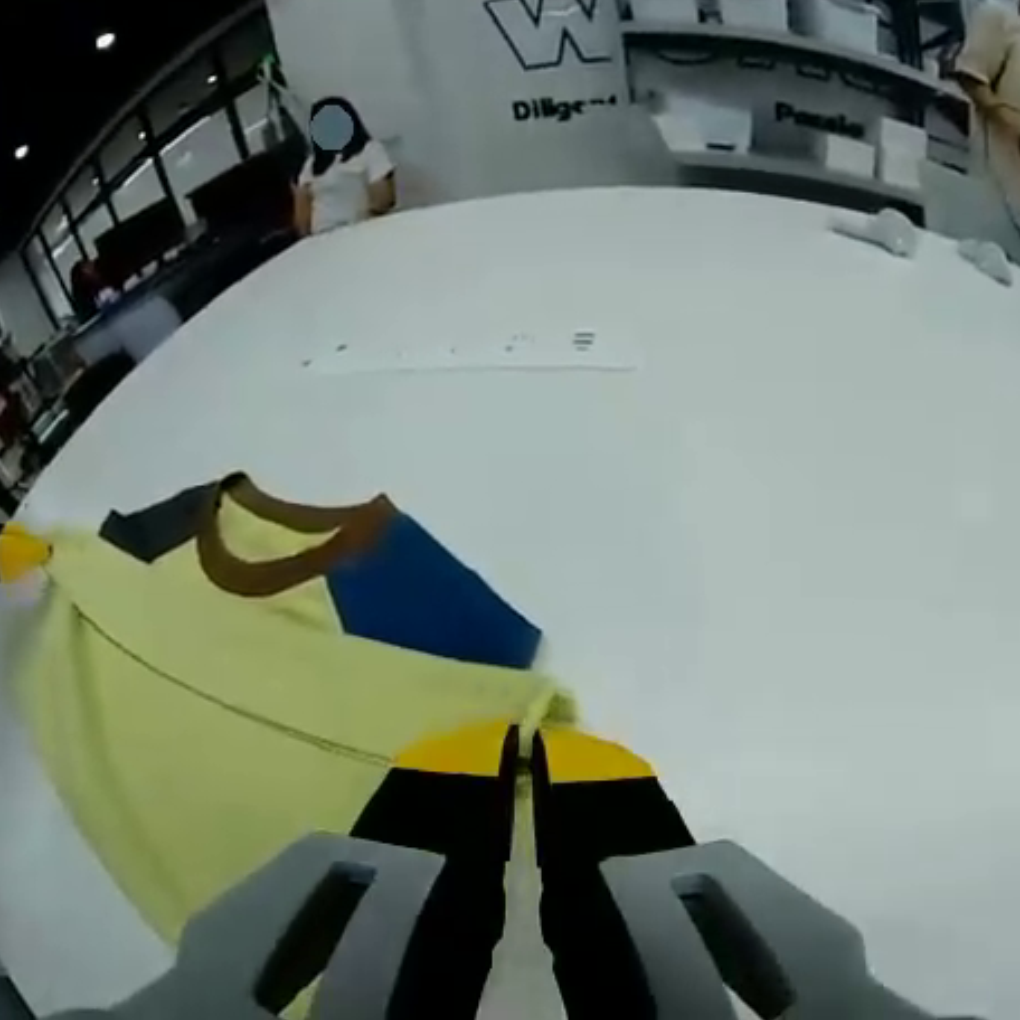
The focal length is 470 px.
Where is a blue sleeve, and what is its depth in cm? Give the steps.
Position in the image: (408, 596)
Endpoints: (406, 647), (472, 570)
Span in pixels = sqrt((472 - 406)**2 + (647 - 570)**2) = 101 px
True span ~ 4.0 cm
Depth = focal length * true span / span in pixels = 470 * 4.0 / 101 = 18.6 cm
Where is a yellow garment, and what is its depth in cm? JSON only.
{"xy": [209, 730], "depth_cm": 14.9}
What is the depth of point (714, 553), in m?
0.174
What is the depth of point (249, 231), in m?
1.673
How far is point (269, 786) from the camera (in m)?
0.132
